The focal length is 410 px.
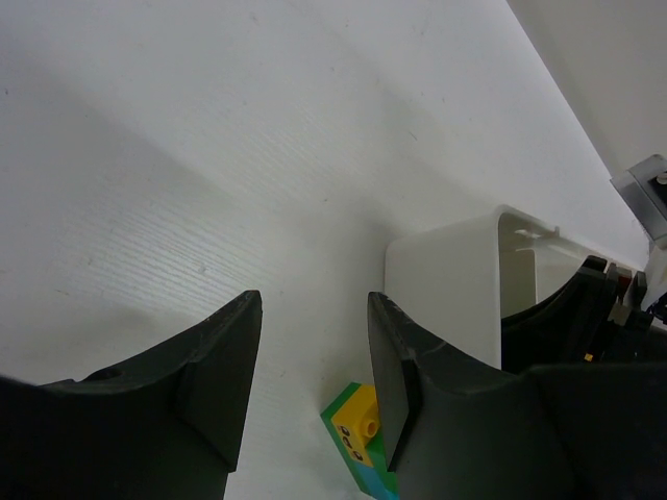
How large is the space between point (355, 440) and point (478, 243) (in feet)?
0.422

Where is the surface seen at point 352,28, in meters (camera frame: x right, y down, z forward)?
(0.012, -0.166, 0.296)

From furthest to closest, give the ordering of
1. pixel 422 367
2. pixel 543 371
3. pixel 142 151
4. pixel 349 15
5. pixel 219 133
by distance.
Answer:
pixel 349 15
pixel 219 133
pixel 142 151
pixel 422 367
pixel 543 371

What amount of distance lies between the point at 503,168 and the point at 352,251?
9.54 inches

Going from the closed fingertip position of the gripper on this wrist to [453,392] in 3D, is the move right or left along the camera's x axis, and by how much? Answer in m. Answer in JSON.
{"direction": "right", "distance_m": 0.022}

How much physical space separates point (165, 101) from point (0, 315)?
118 mm

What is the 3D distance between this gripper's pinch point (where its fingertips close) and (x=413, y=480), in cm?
7.8

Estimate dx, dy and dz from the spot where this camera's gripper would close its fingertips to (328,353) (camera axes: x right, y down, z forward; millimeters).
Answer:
(2, 44, 101)

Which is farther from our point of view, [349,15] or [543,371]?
[349,15]

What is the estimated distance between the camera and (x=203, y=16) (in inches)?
8.62

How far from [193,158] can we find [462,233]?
153 millimetres

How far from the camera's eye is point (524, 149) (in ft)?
1.521

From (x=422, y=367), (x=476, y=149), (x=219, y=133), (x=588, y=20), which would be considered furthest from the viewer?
(x=588, y=20)

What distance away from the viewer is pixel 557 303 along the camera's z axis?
0.203 m

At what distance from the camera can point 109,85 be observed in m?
0.185

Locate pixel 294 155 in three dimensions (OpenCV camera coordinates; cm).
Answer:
(-2.5, -6.1, 24.9)

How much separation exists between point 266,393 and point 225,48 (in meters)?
0.192

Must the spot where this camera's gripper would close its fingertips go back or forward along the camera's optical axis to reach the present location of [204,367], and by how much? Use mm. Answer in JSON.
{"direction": "back", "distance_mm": 66}

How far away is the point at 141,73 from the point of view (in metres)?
0.194

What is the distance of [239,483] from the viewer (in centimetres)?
20.5

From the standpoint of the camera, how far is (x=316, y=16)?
273 mm

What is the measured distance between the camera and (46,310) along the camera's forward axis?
161 millimetres

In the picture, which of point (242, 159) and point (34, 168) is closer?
point (34, 168)

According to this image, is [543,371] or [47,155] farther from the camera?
[47,155]

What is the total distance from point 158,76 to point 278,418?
0.188m

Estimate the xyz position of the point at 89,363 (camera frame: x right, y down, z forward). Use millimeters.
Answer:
(-103, 45, 169)

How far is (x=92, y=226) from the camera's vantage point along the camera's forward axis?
175 millimetres
